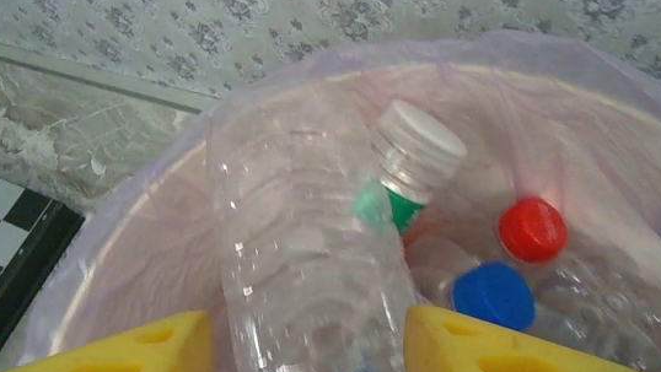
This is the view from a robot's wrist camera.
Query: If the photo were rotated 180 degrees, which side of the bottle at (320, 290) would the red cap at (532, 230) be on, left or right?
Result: left
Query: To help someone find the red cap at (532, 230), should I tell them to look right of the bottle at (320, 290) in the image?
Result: yes
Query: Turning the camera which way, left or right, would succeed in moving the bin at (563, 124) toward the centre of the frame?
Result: right
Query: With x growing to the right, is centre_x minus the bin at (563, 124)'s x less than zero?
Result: yes
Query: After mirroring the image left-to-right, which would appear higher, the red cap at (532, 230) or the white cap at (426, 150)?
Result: the white cap
